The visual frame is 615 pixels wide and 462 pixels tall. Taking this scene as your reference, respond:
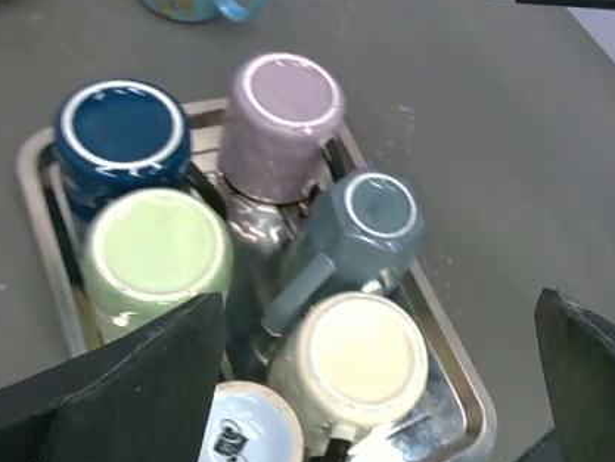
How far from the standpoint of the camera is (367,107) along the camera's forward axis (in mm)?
550

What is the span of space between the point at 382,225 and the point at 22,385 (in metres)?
0.275

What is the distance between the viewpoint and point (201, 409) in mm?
134

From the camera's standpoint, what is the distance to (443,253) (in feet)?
1.605

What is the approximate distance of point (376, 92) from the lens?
0.562 meters

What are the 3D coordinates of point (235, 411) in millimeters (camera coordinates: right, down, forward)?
(-36, 93, 302)

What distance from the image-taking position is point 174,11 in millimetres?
534

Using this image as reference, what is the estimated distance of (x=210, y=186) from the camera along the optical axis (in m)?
0.402

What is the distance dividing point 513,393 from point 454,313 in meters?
0.078

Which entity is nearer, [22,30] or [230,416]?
[230,416]

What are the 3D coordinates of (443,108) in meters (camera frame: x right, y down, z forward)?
(0.138, -0.124, 0.572)

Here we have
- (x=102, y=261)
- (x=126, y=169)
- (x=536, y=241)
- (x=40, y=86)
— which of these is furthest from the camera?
(x=536, y=241)

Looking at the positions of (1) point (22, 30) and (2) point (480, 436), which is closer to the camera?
(2) point (480, 436)

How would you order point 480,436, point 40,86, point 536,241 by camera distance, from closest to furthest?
point 480,436
point 40,86
point 536,241

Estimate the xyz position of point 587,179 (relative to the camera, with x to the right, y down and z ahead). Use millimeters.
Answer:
(293, -54, 572)

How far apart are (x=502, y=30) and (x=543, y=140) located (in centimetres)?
16.0

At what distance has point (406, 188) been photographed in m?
0.370

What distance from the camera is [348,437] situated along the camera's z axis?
32.3 cm

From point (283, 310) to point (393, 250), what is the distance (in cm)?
8.2

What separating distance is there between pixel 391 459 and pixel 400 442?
0.55 inches

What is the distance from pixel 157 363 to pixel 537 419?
405mm

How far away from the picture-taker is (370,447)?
15.66 inches

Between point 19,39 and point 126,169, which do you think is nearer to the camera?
point 126,169
